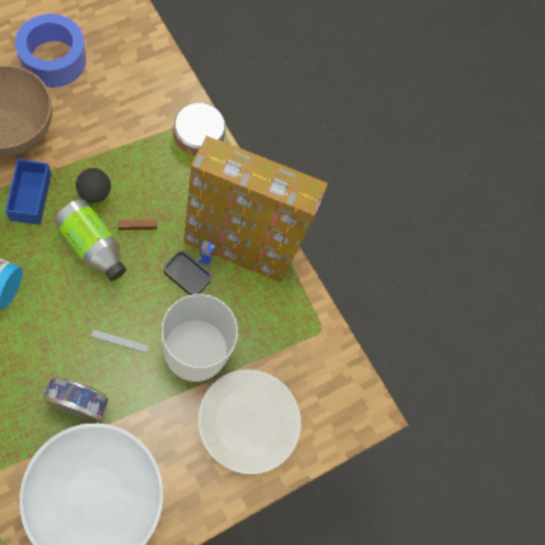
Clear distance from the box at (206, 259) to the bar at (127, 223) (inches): 3.2 inches
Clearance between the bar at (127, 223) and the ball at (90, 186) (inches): 1.5 inches
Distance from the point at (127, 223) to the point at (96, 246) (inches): 3.3 inches
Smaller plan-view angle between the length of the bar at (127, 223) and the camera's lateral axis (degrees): 4 deg
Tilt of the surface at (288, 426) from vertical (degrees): 54 deg
